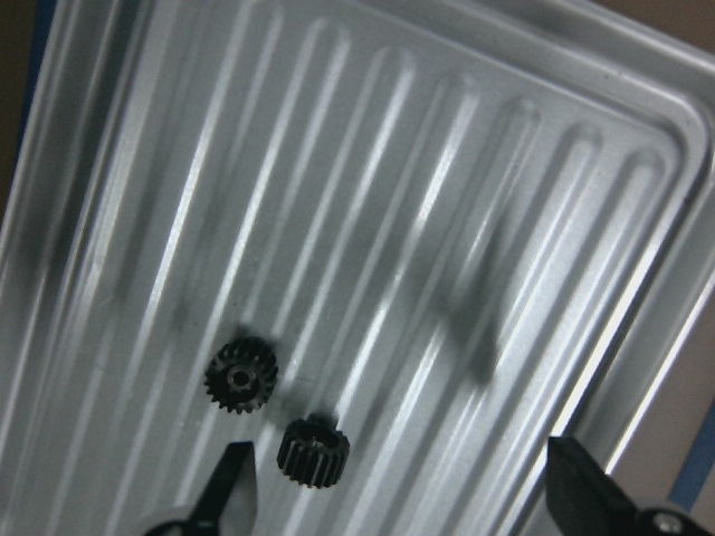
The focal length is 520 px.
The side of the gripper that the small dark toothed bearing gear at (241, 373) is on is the left.
